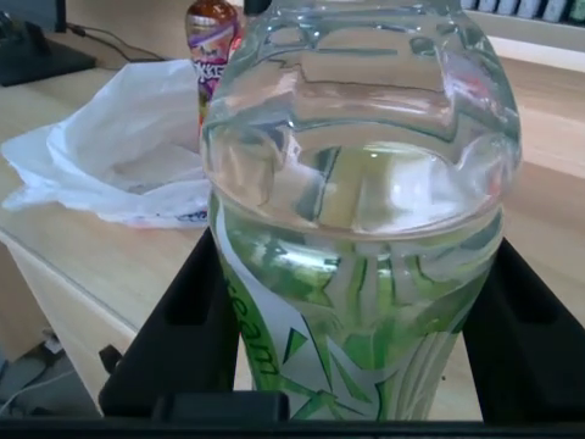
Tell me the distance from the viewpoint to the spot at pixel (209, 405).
0.062 meters
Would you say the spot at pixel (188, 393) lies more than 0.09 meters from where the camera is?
no
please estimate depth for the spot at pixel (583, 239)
0.428 meters
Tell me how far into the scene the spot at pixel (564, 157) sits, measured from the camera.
0.530 meters
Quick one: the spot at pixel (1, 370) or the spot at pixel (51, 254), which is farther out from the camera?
the spot at pixel (1, 370)
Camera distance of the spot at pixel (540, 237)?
0.431 meters
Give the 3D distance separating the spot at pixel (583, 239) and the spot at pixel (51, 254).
0.559 meters
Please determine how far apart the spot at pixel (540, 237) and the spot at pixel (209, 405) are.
0.467 meters
